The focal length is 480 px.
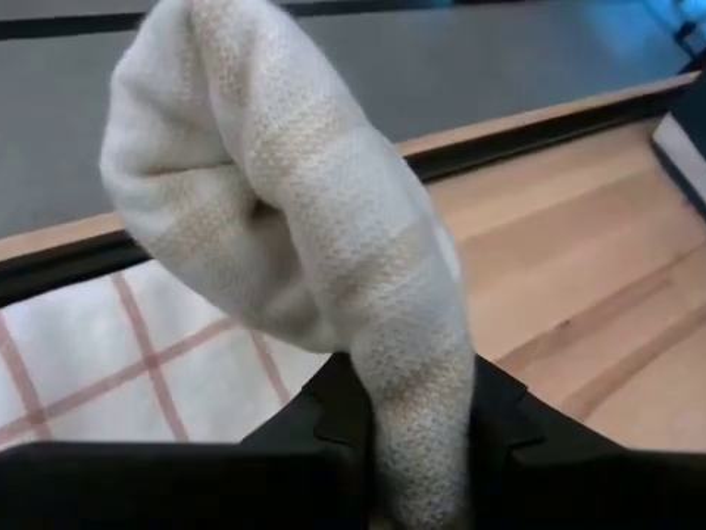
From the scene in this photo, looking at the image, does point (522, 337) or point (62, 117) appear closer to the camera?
point (522, 337)

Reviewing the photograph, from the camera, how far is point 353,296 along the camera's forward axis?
0.249 feet

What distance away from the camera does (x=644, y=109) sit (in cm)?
52.2

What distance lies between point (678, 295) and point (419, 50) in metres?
1.57

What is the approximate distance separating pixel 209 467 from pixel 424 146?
377 millimetres

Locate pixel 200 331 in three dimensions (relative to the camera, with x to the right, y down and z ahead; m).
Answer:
(-0.087, 0.038, 0.268)

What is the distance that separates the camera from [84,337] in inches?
9.35

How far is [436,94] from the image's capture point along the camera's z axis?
168.0cm

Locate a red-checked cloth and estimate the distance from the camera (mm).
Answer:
[131, 361], 245 mm

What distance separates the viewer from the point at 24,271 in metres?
0.24

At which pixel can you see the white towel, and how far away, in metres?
(422, 398), 0.072 metres

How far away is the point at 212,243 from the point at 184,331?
18.6cm

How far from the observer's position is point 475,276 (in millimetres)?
356

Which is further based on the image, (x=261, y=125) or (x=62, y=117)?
(x=62, y=117)

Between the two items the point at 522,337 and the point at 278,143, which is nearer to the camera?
the point at 278,143

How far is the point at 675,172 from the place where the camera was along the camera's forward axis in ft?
1.62

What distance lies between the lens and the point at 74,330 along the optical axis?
0.777 ft

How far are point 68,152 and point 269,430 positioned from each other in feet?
4.23

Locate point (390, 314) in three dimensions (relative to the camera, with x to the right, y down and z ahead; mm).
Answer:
(6, 8, 75)
